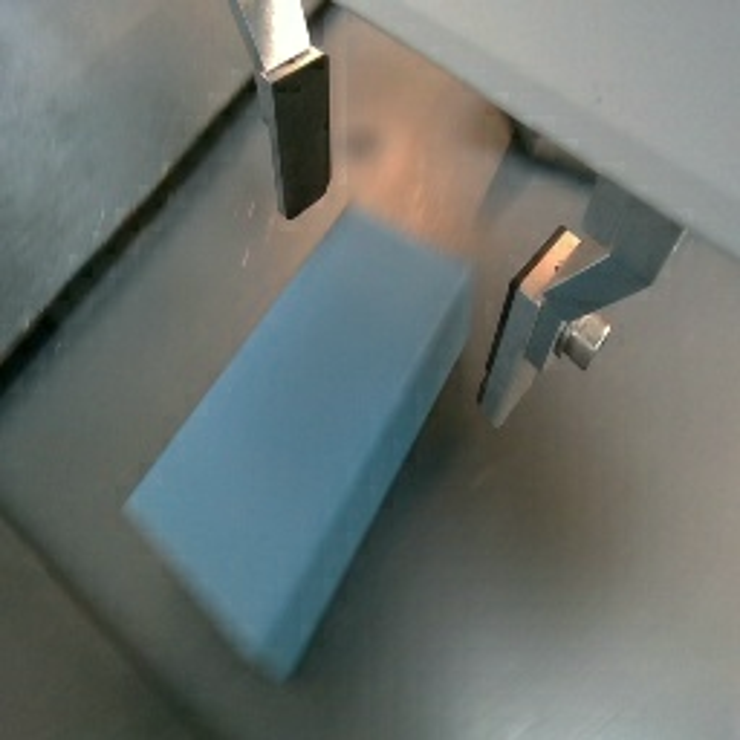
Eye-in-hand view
The z-distance from the camera to pixel column 432, row 284 is 0.139 m.
The range from the camera to pixel column 24, row 183 is 0.182 m.
The distance from pixel column 729, row 276 to pixel column 432, row 284 is 0.122 m.
